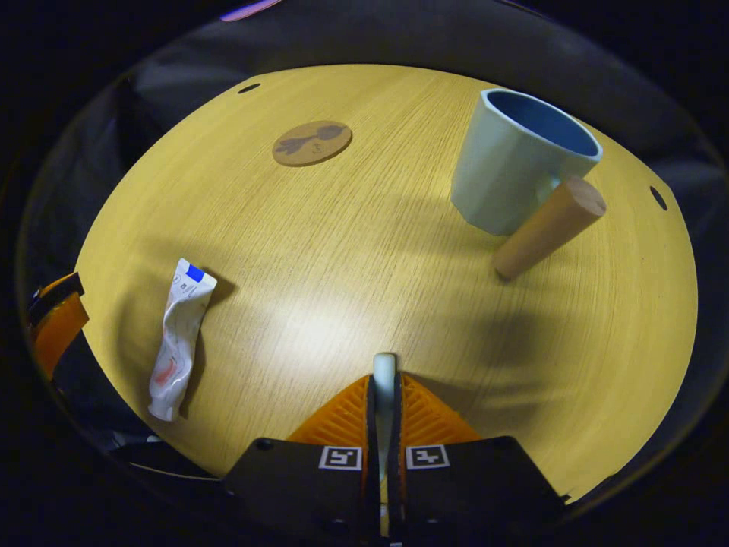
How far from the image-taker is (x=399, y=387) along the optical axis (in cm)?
11.9

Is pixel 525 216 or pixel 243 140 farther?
pixel 243 140

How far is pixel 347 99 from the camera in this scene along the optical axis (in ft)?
0.799

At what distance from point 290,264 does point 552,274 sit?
19.6cm

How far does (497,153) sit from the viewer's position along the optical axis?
0.325ft

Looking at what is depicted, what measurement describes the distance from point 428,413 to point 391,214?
147 mm

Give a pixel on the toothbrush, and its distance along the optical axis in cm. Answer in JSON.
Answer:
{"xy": [384, 365], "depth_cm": 13.4}

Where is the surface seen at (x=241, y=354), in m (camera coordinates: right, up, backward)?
(-0.089, -0.064, -0.150)

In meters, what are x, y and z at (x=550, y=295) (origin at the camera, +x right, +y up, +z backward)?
(0.134, -0.018, -0.141)

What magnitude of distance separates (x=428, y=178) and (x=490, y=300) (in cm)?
12.0

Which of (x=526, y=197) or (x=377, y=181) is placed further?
(x=377, y=181)

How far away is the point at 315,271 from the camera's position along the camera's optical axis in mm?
166

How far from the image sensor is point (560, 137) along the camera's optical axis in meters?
0.097

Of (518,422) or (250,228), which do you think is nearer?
(518,422)

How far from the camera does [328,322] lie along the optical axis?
153 mm

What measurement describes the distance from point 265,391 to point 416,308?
12.2cm

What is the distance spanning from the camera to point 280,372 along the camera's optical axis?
0.472ft

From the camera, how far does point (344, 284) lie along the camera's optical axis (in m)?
0.160
